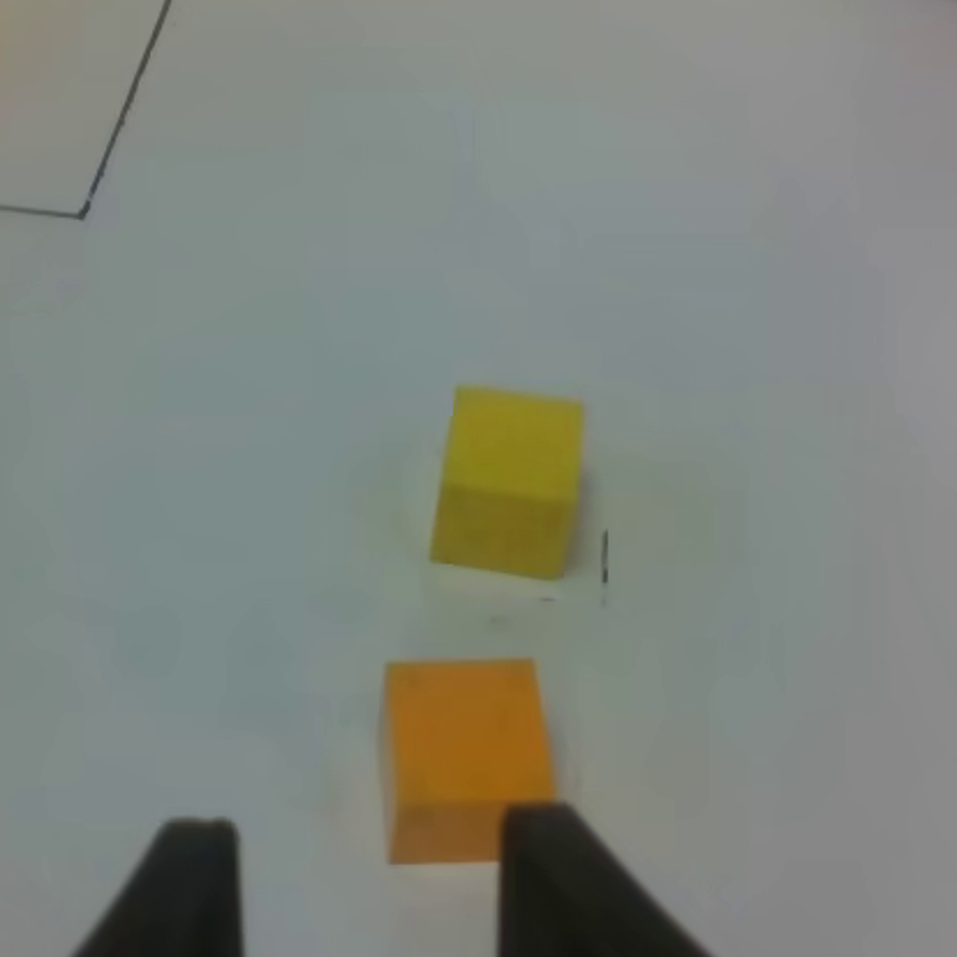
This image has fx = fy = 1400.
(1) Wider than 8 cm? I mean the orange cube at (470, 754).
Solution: nope
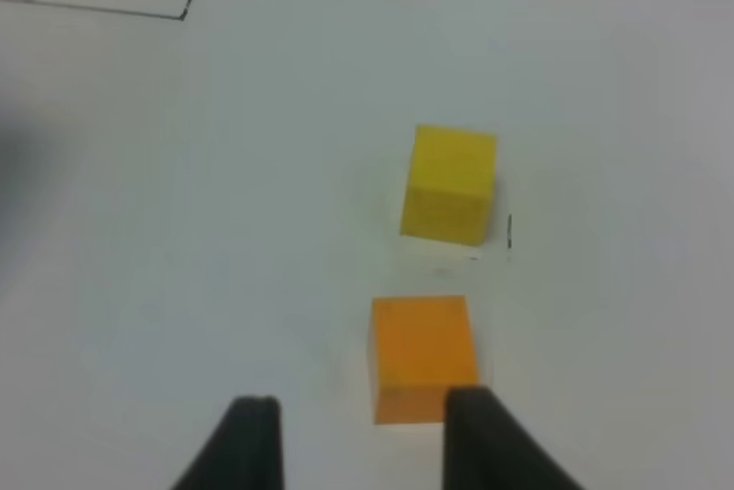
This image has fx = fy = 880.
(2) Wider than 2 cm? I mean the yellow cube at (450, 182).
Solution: yep
